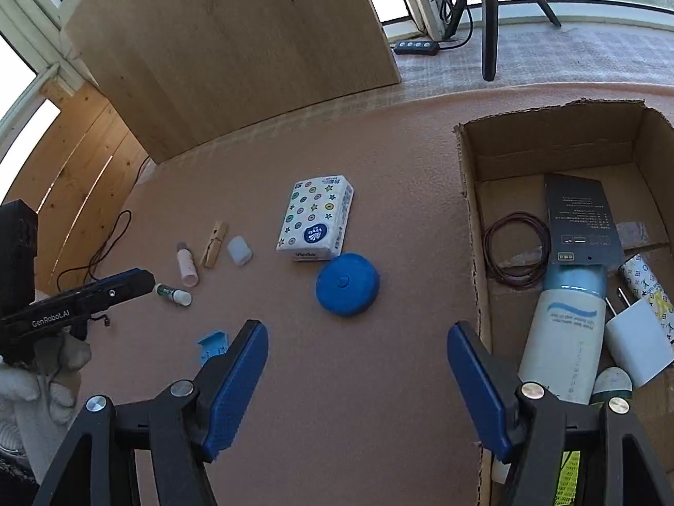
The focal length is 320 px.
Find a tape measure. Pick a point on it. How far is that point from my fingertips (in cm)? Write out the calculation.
Where the fingertips would meet: at (358, 330), depth ≈ 12.9 cm
Tape measure: at (348, 284), depth ≈ 24.0 cm
Ahead = object depth - fingertip depth = 24.0 - 12.9 = 11.1 cm
Right of the fingertips ≈ -0.7 cm
Down from the fingertips ≈ -0.4 cm
Total distance = √(ahead² + right² + down²) = √(11.1² + (-0.7)² + (-0.4)²) = 11.1 cm
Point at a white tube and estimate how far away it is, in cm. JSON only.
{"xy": [564, 349], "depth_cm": 13.8}
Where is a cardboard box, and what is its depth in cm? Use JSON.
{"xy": [474, 246], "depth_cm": 16.1}
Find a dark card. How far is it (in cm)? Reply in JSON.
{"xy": [580, 220], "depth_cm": 17.6}
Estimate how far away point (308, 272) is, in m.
0.278
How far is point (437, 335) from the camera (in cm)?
20.7
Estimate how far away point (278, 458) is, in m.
0.201
